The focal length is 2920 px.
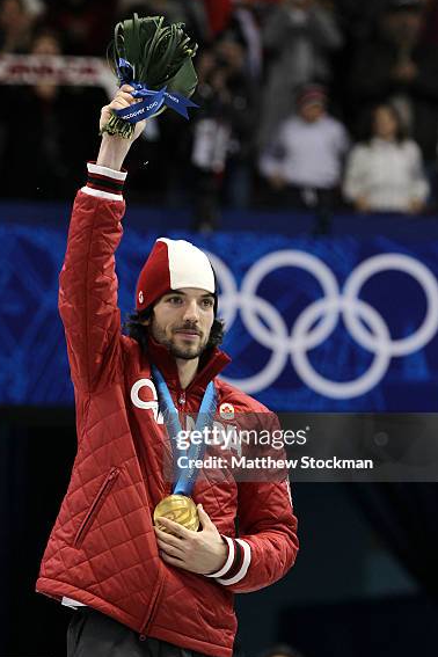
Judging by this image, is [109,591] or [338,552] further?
[338,552]

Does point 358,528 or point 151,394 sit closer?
point 151,394

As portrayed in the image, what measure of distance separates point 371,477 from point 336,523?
8.71 m

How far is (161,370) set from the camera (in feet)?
25.2

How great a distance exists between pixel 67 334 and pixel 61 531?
533mm

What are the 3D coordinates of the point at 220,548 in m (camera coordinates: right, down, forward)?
(0.00, 0.55, 7.27)

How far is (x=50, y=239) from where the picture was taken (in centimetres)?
1477

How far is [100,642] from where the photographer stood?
7.22 m

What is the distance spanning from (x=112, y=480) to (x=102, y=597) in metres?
0.30

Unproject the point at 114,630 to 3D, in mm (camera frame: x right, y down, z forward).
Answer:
(-259, 748, 7230)

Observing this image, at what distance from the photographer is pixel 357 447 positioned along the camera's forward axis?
8.09m

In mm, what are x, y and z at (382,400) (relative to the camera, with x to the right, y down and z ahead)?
(814, 357, 14524)

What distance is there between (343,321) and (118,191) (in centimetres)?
739

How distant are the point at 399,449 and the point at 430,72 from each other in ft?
33.0

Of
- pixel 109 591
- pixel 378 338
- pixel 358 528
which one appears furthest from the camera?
pixel 358 528

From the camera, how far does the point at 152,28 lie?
757 centimetres

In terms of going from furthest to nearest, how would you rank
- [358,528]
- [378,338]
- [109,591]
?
[358,528], [378,338], [109,591]

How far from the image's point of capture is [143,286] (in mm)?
7883

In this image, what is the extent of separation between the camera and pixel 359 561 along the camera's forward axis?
57.1ft

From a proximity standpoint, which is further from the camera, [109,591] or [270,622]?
[270,622]

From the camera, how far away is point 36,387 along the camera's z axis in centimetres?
1447

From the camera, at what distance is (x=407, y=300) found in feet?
48.5

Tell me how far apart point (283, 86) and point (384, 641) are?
341 centimetres
